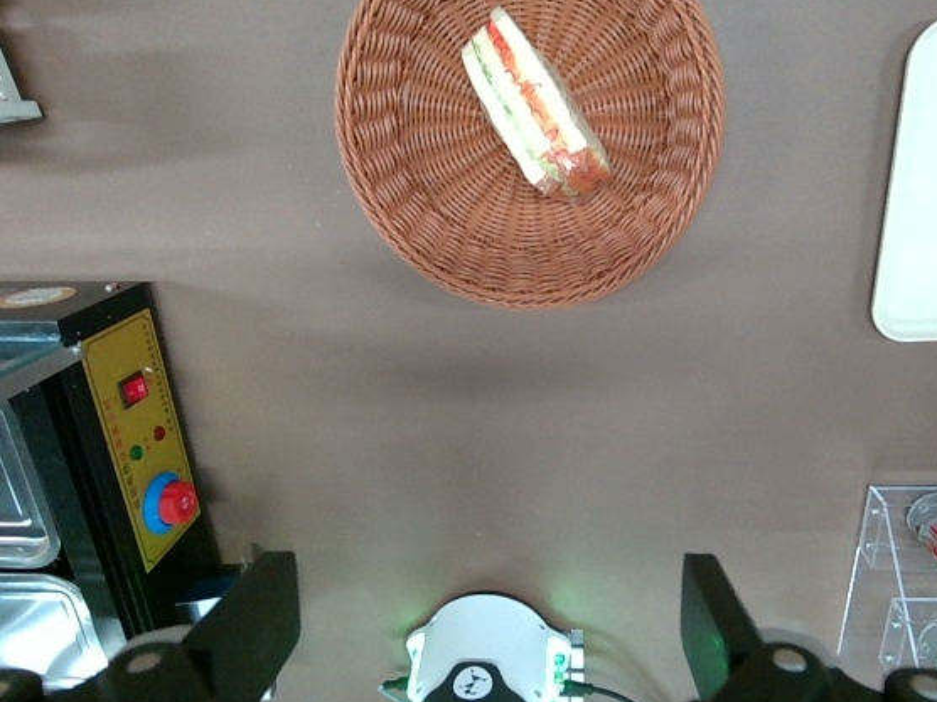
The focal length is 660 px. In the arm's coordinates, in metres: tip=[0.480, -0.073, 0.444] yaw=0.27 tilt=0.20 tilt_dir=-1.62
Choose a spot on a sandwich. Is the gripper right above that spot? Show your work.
Sandwich: pixel (560, 155)
Spot straight below the gripper: (557, 243)
Error right in the picture ≈ 0.006 m
Error up in the picture ≈ 0.079 m
Picture right, in the arm's axes = (cos(yaw), sin(yaw)) = (cos(0.27), sin(0.27)) = (0.964, 0.267)
Picture up, in the arm's axes = (-sin(yaw), cos(yaw)) = (-0.267, 0.964)
Move = error right · picture right + error up · picture up = 0.006 · (0.964, 0.267) + 0.079 · (-0.267, 0.964) = (-0.015, 0.078) m
Goal = tip + move = (0.480, -0.073) + (-0.015, 0.078) = (0.465, 0.005) m
Length of the move = √((-0.015)² + 0.078²) = 0.079 m
Lined up (within 0.02 m)? 0.079 ≥ 0.02, so no
